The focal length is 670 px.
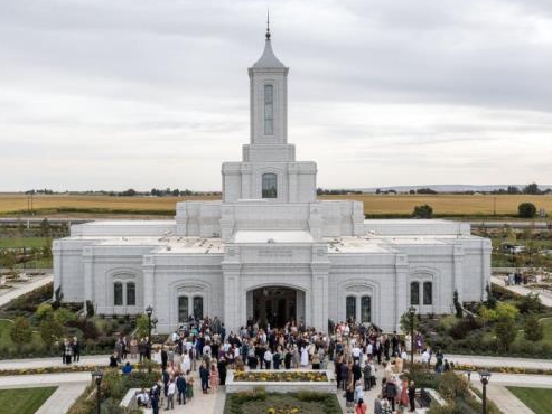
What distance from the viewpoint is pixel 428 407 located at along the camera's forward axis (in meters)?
26.9

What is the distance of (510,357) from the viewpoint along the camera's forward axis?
35.9 metres

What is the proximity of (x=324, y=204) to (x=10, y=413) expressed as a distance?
3432cm

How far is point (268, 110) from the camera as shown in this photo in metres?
56.0

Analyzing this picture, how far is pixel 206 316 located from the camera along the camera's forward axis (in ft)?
138

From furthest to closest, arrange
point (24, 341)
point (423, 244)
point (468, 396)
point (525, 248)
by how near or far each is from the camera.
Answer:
point (525, 248) → point (423, 244) → point (24, 341) → point (468, 396)

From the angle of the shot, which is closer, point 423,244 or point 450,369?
point 450,369

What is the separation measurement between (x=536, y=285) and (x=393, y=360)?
3171 centimetres

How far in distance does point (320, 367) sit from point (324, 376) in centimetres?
225

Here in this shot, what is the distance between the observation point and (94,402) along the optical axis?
25876 millimetres

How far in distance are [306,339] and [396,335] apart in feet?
19.7

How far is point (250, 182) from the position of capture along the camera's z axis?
55955mm

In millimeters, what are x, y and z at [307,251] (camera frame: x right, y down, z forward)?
(1896, 2677, 40390)

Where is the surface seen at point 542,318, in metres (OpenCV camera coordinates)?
(18.28, 7.64, 45.91)

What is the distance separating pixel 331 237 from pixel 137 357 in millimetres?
24134

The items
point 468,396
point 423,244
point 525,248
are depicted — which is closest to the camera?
point 468,396

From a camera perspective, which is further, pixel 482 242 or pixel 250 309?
pixel 482 242

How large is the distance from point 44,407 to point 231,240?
17692 millimetres

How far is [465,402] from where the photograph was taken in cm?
2626

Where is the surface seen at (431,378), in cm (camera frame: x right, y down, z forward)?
(685, 757, 2943)

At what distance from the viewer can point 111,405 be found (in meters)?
25.6

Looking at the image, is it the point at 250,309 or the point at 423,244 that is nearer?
the point at 250,309

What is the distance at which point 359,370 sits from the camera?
2774cm
